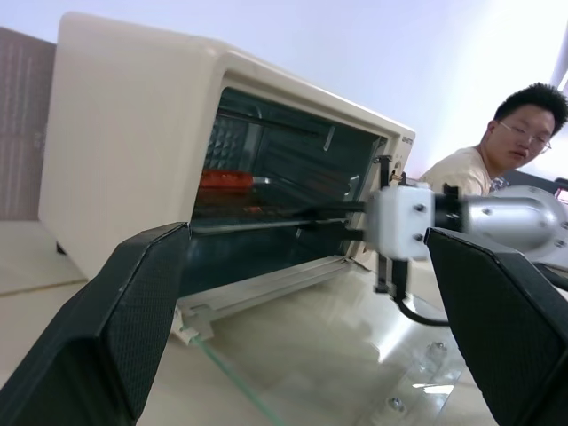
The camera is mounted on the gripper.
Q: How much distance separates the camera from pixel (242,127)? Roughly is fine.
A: around 0.49 m
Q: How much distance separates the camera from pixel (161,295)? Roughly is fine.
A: around 0.08 m
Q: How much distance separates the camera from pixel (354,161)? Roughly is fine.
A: around 0.42 m
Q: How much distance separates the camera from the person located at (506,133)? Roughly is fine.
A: around 0.95 m
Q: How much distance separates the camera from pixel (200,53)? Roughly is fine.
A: around 0.18 m
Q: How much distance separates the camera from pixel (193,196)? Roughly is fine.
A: around 0.21 m
